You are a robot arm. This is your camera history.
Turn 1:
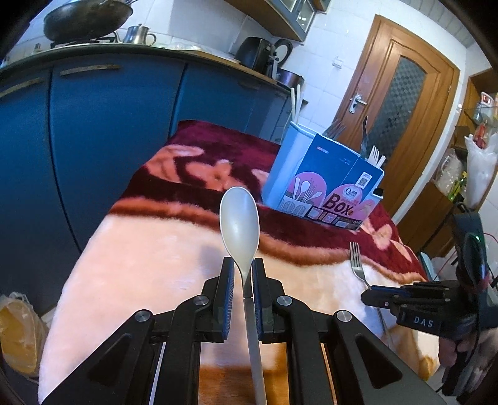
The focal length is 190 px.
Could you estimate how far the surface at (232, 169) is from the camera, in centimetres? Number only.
31.2
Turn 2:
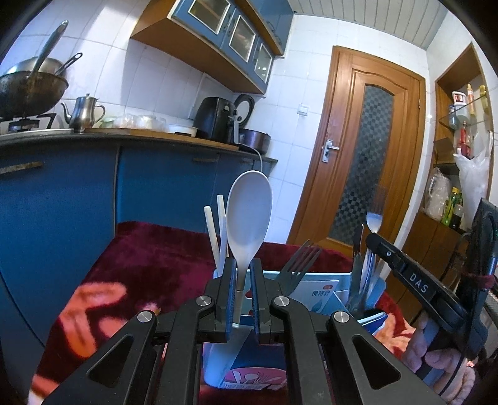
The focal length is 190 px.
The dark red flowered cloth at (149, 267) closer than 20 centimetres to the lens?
no
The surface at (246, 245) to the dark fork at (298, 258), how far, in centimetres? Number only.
5.9
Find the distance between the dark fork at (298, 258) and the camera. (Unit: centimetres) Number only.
15.5
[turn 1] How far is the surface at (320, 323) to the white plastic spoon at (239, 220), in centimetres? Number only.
7.9
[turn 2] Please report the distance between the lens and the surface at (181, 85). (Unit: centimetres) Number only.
97.7
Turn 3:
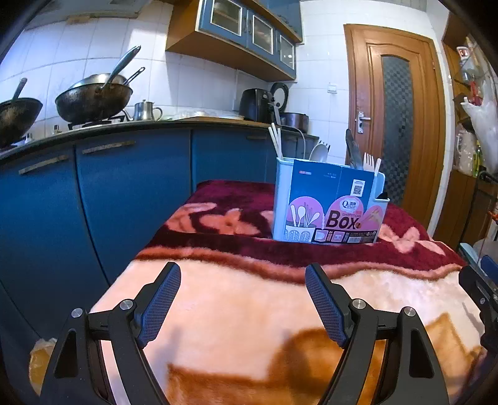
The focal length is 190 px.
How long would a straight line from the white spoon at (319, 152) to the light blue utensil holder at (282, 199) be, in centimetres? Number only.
10.2
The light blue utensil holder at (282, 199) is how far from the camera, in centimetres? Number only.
25.9
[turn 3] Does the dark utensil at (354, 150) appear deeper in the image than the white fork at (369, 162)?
no
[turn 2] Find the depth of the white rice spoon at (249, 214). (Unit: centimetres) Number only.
11.9
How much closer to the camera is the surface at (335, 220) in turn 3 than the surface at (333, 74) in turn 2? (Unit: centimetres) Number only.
85.0
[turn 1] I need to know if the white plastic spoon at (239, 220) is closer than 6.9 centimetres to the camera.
no
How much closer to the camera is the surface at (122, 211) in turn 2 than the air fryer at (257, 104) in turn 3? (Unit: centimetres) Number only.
65.6
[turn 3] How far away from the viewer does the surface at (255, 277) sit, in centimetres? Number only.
19.8
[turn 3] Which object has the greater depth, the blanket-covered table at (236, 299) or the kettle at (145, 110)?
kettle
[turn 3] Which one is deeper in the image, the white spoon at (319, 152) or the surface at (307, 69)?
surface at (307, 69)
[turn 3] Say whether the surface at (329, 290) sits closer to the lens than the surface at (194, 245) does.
yes
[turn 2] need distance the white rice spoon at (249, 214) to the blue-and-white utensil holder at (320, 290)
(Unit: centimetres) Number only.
12.0
